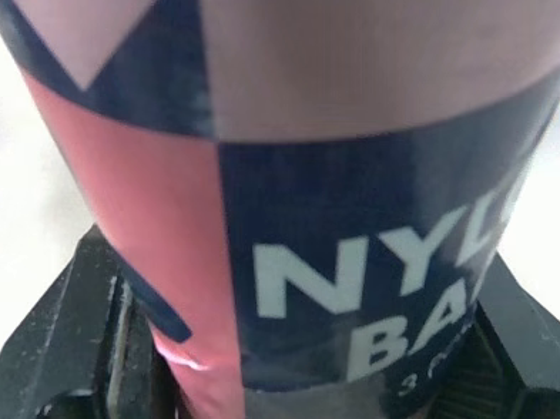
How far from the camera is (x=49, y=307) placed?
0.06 metres

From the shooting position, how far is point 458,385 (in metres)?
0.07

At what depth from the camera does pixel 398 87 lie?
34 millimetres

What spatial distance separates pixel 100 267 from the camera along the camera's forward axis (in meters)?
0.07

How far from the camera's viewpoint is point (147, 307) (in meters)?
0.06

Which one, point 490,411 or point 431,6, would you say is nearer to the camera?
point 431,6

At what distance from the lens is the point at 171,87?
3.3 cm

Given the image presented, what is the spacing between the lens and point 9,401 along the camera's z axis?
0.05 m

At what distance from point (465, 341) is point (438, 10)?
0.147 feet

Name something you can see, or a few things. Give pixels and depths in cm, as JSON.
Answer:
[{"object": "tube", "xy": [332, 93], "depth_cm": 3.4}]

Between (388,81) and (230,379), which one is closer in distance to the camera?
(388,81)

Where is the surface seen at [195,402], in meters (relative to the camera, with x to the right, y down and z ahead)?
(-0.009, 0.021, 0.062)

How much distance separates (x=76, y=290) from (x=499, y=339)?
1.83 inches

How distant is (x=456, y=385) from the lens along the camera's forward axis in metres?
0.07

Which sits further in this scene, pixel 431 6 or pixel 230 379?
pixel 230 379

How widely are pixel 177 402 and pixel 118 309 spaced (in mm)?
14

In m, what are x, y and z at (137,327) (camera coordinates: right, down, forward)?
(-0.016, 0.013, 0.062)
